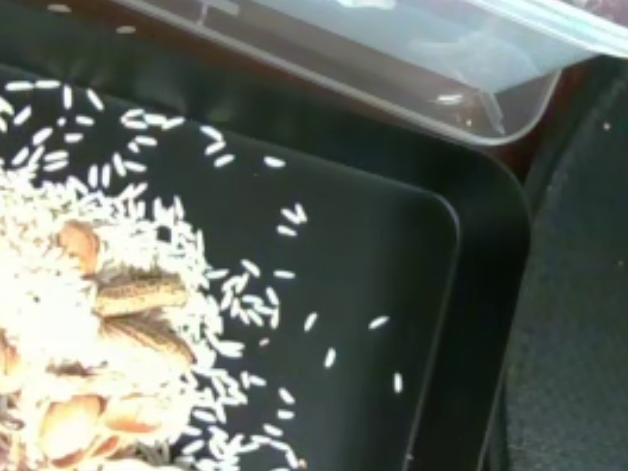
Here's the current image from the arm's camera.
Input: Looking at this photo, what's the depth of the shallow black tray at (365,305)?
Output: I'd say 257 mm.
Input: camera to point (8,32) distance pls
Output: Depth: 234 mm.
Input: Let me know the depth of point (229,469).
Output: About 247 mm from the camera.
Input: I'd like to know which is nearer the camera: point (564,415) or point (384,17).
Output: Point (384,17) is in front.
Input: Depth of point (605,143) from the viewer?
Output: Around 274 mm.
